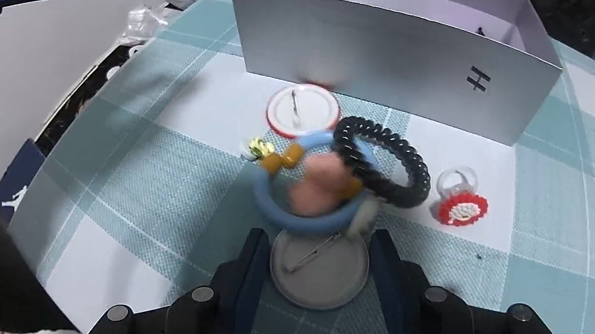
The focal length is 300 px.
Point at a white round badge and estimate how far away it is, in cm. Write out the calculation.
Location: (301, 110)
Edge pixels: (266, 118), (337, 101)
Size in the image = sqrt((337 - 266)**2 + (118 - 101)**2) = 73 px
Physical size ~ 4.2 cm
Distance from the camera = focal length * physical size / size in the image = 300 * 4.2 / 73 = 17.3 cm
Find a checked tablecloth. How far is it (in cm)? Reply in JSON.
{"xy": [554, 211], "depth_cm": 13.0}
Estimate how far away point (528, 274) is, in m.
0.113
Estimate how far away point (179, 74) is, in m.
0.191
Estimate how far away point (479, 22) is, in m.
0.188
